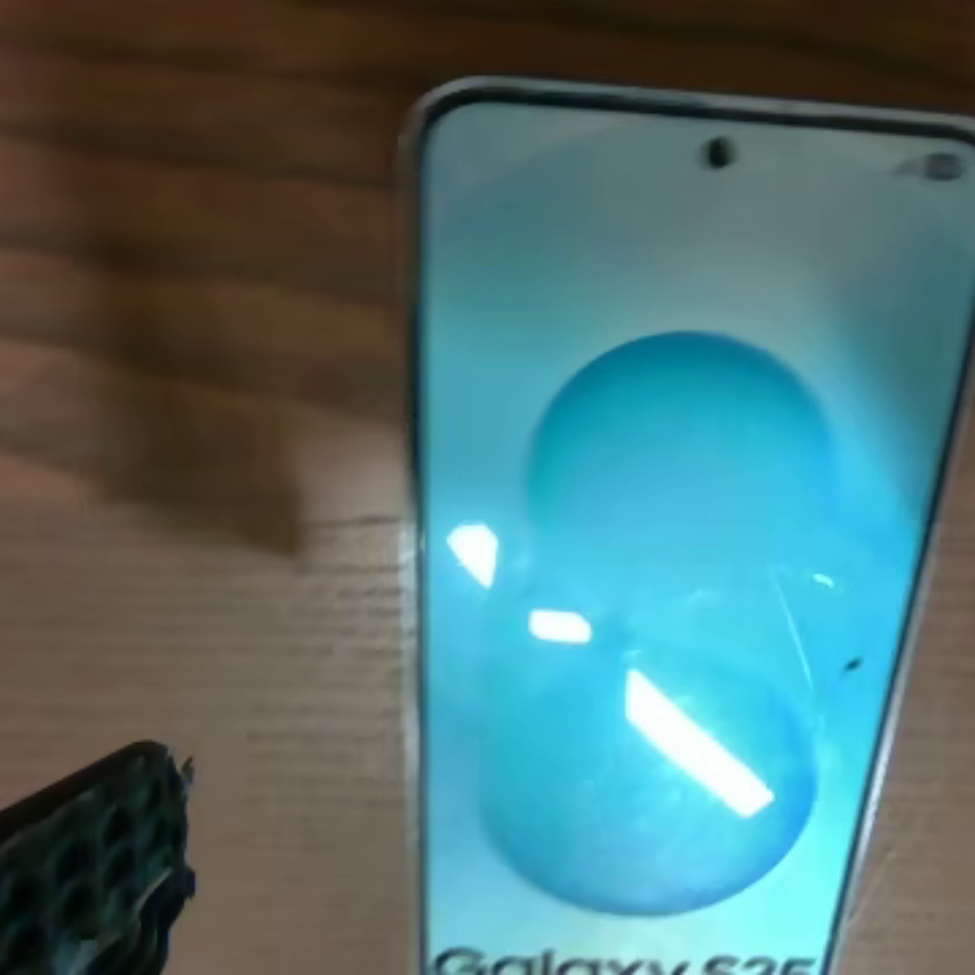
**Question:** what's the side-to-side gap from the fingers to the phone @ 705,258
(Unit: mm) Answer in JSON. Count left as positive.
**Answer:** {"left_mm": -13}

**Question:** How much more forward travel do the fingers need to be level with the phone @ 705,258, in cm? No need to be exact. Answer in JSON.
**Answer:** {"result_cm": 3}

